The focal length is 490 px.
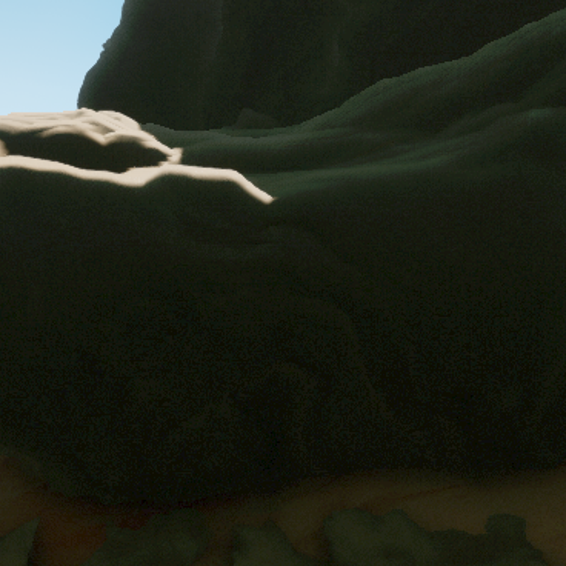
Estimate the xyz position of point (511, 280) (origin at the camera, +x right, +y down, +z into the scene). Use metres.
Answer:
(3.69, -0.05, 8.07)

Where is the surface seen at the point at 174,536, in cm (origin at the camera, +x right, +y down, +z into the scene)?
(-227, 525, 1041)

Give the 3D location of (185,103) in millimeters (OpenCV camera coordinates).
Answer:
(-5705, -10467, 28129)

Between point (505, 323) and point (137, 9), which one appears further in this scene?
point (137, 9)

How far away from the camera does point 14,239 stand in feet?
31.1

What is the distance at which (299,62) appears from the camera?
25479mm

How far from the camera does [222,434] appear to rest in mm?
10662

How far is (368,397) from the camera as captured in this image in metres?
9.98

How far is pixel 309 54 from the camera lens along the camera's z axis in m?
25.6

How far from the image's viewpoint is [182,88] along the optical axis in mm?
27967

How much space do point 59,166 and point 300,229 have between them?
4517 mm

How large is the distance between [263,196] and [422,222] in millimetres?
2578

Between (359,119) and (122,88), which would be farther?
(122,88)

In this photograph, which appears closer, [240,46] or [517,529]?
[517,529]

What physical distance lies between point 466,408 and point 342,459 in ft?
9.96

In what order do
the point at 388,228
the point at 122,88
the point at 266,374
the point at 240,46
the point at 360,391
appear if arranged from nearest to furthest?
the point at 388,228, the point at 360,391, the point at 266,374, the point at 240,46, the point at 122,88

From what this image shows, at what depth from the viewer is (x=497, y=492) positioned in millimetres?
9216

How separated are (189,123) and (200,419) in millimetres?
22001

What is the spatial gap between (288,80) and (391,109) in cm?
1393

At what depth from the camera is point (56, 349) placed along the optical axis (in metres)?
9.84

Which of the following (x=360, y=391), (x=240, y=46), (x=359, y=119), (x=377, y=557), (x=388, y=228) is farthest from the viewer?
(x=240, y=46)

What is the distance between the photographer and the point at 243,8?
80.2ft

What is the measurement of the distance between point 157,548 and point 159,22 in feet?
84.6
